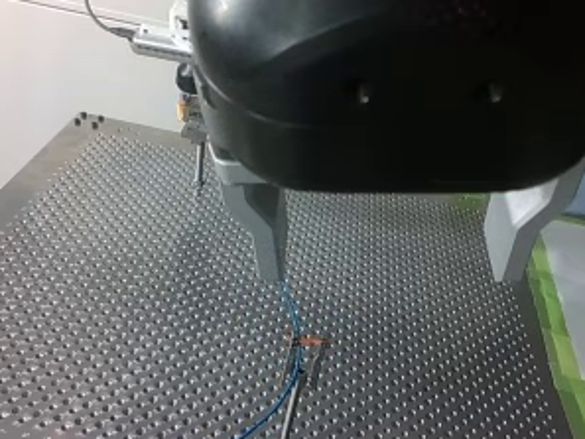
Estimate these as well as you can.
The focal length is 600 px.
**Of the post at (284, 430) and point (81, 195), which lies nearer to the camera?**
The closer one is the post at (284, 430).

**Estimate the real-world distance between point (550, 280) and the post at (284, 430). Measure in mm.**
They're about 555 mm apart.

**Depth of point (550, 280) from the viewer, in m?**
Depth: 0.924 m.

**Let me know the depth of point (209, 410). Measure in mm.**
It's 631 mm away.

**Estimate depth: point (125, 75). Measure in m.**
About 1.603 m from the camera.

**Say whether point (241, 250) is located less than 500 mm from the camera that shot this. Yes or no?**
No

